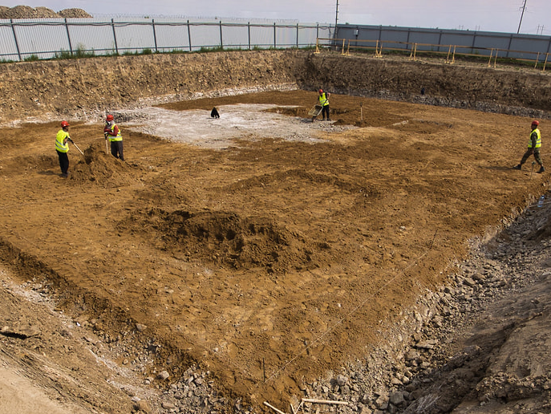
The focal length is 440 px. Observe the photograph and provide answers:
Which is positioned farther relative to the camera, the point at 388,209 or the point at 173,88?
the point at 173,88

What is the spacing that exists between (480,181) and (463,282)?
6.12 m

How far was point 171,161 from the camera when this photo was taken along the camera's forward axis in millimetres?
15218

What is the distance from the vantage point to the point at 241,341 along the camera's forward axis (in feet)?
21.7

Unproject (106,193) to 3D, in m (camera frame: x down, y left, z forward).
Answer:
(-0.38, 4.90, 12.17)

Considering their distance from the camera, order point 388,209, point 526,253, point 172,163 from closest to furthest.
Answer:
1. point 526,253
2. point 388,209
3. point 172,163

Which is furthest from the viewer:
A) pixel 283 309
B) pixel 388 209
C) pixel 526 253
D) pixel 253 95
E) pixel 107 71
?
pixel 253 95

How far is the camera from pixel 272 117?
74.3 ft

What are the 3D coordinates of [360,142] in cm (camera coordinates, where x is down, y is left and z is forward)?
(-249, -327, 1829)

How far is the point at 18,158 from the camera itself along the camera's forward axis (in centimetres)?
1437

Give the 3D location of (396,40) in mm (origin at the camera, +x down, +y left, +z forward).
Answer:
(-12152, -8699, 35160)

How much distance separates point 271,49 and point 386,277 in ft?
91.3

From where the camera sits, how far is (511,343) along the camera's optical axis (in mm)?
6036

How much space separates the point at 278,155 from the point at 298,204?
4695 millimetres

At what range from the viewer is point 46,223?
1010 cm

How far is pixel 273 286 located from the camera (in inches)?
319

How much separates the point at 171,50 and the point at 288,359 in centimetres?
2628

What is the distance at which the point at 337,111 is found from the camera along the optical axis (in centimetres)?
2408

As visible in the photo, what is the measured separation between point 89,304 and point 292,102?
21555 millimetres

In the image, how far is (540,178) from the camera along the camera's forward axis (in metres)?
14.6

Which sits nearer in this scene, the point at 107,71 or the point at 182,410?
the point at 182,410

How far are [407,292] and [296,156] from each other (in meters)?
8.74

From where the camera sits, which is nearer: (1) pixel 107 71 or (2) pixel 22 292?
(2) pixel 22 292
